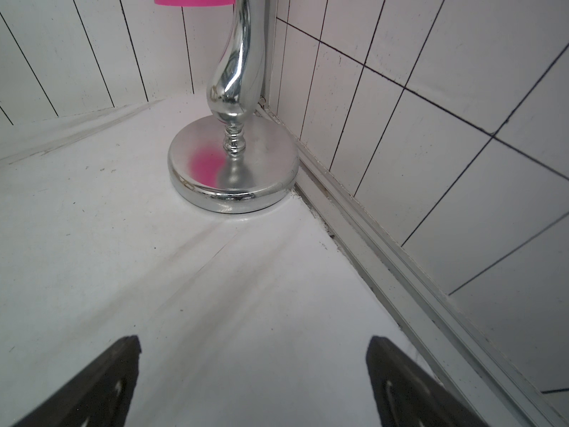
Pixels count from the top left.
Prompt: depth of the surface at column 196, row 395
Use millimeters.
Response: 139 millimeters

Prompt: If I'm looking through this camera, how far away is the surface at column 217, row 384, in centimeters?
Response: 14.5 centimeters

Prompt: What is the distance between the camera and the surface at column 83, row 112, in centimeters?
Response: 33.4 centimeters

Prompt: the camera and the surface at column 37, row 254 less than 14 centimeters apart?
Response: No

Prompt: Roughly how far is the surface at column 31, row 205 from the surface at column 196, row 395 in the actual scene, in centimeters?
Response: 23.6 centimeters

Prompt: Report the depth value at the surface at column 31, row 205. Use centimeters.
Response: 20.7 centimeters

